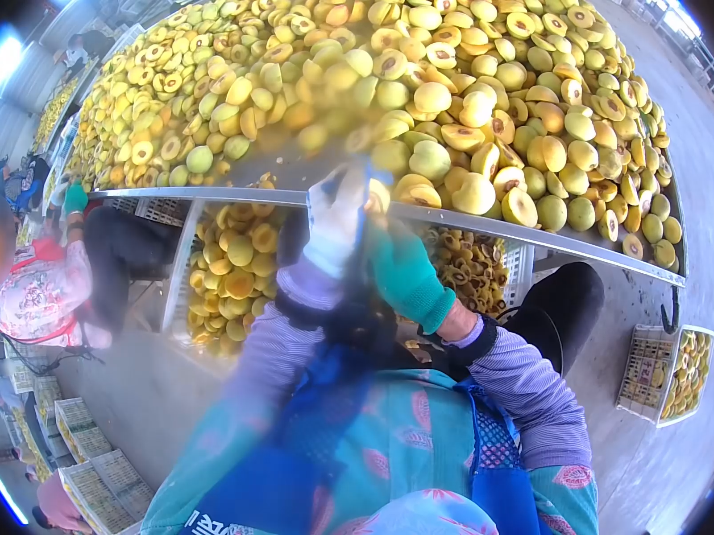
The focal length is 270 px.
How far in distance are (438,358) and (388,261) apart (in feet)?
0.74

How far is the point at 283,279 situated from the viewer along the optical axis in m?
0.28

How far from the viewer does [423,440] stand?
208 mm

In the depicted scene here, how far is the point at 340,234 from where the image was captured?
0.26m

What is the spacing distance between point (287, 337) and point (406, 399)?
14.4 centimetres

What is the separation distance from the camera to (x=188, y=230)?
25.34 inches

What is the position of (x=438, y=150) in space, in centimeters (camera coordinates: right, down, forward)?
(11.8, -16.9, 35.9)

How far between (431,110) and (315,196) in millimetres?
264

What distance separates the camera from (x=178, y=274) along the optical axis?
0.63 metres

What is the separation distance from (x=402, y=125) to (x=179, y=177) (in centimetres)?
44.9

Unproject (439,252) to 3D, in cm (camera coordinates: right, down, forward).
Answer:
(18.5, -3.3, 59.8)

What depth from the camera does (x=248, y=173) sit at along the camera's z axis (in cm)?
47.3

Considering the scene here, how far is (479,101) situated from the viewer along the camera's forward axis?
1.136ft

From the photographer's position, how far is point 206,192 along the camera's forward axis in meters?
0.43

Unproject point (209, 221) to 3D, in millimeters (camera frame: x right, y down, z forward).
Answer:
(-401, -125, 660)

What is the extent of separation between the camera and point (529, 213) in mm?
349
